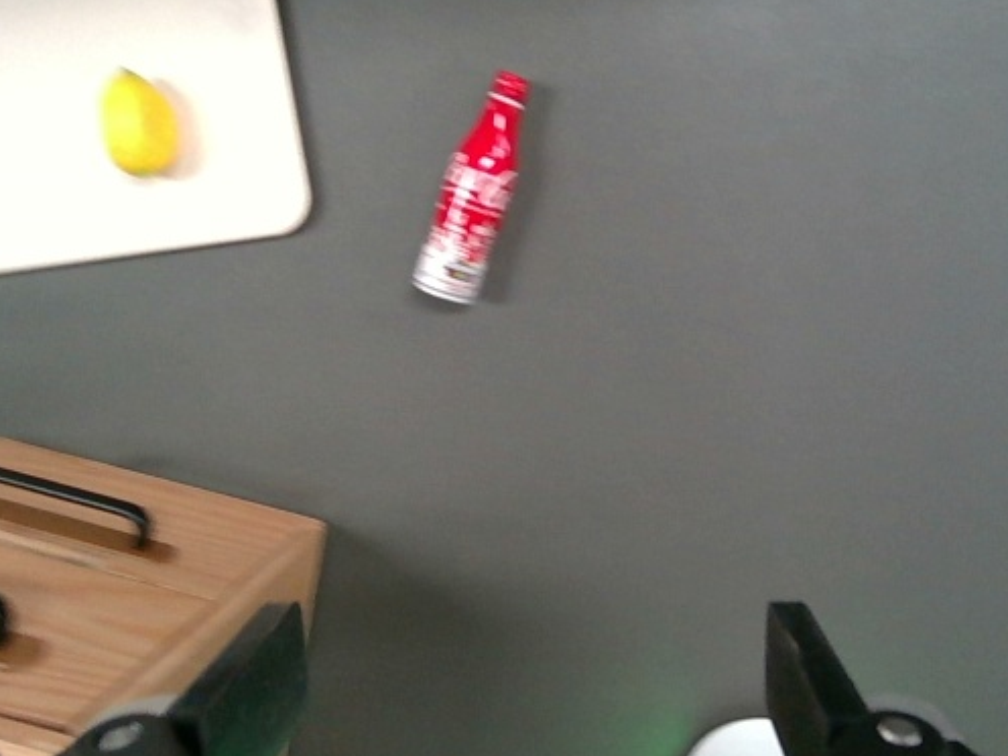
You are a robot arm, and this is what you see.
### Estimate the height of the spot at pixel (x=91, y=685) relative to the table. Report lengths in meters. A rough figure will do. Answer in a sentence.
Its height is 0.30 m.

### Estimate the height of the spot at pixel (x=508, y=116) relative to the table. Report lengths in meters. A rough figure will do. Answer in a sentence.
Its height is 0.04 m.

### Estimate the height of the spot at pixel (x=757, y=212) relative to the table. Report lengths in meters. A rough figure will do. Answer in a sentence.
It's 0.00 m up.

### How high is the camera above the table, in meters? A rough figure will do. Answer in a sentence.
The camera is at 0.67 m.

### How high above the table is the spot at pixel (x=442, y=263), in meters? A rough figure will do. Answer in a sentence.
It's 0.04 m up.

